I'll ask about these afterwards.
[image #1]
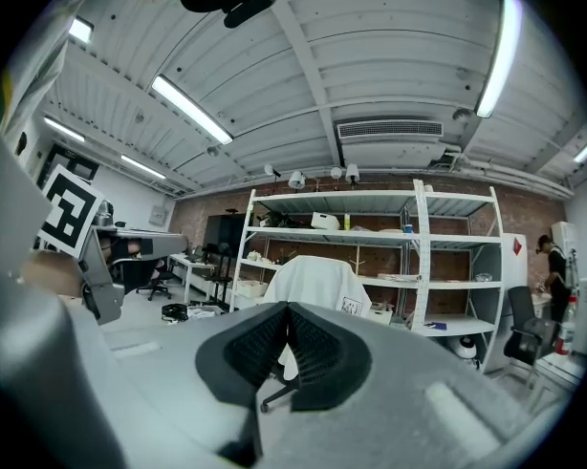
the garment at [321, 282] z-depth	0.65 m
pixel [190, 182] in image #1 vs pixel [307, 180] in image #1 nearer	pixel [307, 180] in image #1
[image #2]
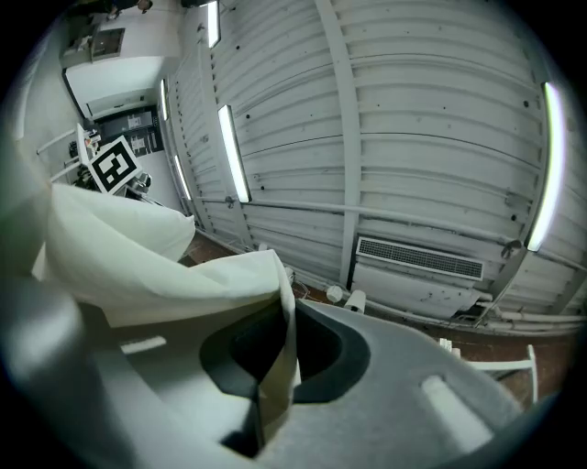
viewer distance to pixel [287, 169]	1.55 m
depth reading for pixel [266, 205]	2.07 m
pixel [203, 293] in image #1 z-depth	2.71 m
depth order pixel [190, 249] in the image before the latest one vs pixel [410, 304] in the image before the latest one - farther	pixel [190, 249] in the image before the latest one
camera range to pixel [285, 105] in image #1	1.39 m
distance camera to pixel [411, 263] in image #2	0.94 m
